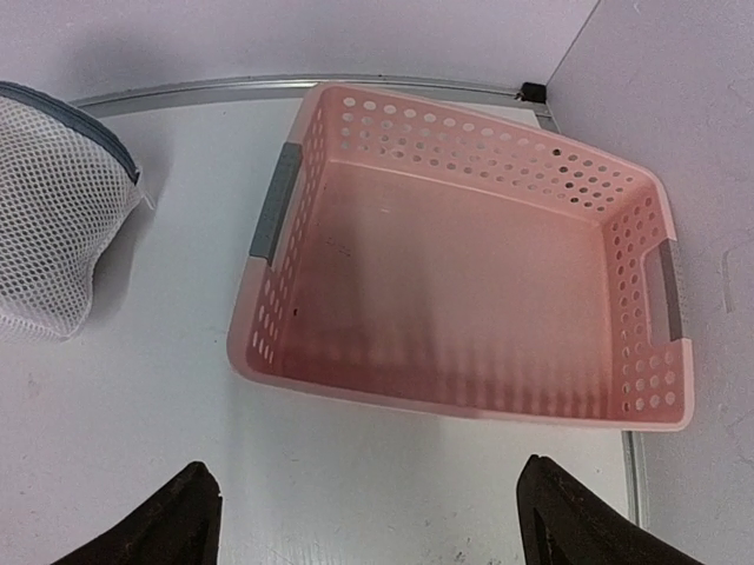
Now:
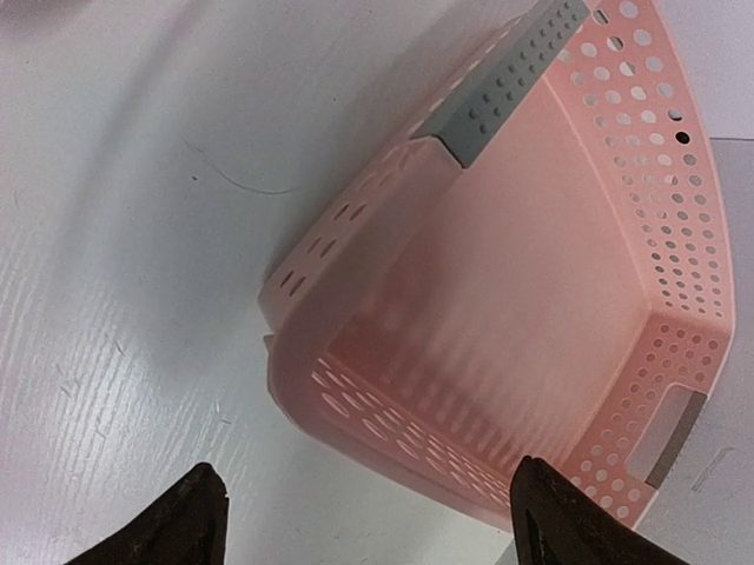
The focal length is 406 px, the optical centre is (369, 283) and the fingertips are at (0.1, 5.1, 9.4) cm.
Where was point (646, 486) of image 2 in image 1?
[673, 343]
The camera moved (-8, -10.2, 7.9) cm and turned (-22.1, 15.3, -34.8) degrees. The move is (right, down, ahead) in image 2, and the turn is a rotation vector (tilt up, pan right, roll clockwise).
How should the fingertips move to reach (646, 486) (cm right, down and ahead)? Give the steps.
In image 1: (673, 343)
Lens distortion: too large to triangulate
Estimated depth: about 21.6 cm
Right of the camera: about 19.7 cm
Down from the camera: about 14.4 cm
Offset = (right, down, depth) - fingertips = (19.7, 14.4, 21.6) - (0.1, 5.1, 9.4) = (19.6, 9.3, 12.2) cm
Between the fingers? no
